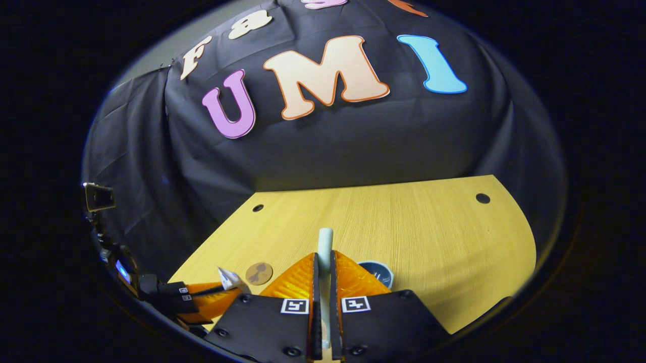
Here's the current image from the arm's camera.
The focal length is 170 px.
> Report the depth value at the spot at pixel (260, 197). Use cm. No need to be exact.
Depth: 74 centimeters.
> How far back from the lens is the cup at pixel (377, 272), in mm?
About 212 millimeters from the camera.
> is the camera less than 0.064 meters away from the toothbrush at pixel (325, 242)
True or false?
False.
